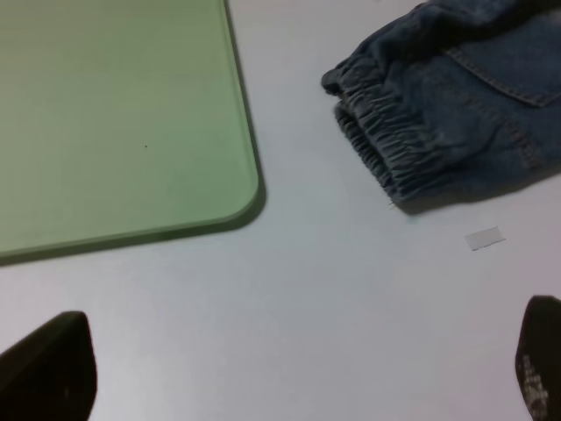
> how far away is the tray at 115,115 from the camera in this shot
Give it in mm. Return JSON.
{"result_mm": 458}
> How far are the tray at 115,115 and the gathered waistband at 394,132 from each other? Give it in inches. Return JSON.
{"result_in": 9.2}
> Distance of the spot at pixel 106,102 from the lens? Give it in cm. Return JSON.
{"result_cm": 46.5}
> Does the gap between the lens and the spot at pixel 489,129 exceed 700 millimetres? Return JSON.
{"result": false}
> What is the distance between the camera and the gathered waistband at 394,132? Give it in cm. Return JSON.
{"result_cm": 41.9}
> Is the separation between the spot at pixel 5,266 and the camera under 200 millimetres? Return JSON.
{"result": false}
